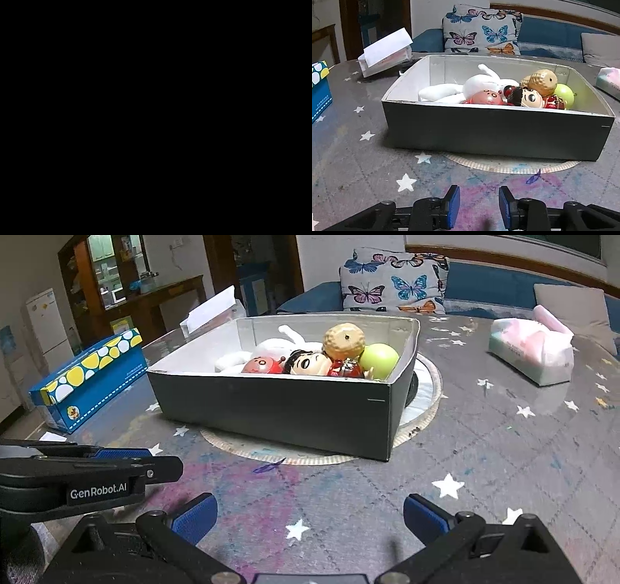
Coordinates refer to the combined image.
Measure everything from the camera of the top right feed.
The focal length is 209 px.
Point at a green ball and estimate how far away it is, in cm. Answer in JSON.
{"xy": [565, 94], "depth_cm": 31.1}
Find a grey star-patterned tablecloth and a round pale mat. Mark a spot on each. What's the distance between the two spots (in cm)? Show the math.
Grey star-patterned tablecloth: pixel (338, 162), depth ~ 23.8 cm
Round pale mat: pixel (506, 166), depth ~ 24.9 cm
Offset across the image ~ 22.7 cm
Depth offset = 24.9 - 23.8 = 1.1 cm
Straight-line distance = sqrt(offset across the image**2 + depth offset**2) = sqrt(22.7**2 + 1.1**2) = 22.7 cm
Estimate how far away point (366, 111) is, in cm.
34.1
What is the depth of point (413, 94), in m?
0.32
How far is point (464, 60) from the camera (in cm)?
36.9
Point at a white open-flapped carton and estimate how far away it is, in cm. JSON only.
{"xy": [385, 55], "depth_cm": 42.0}
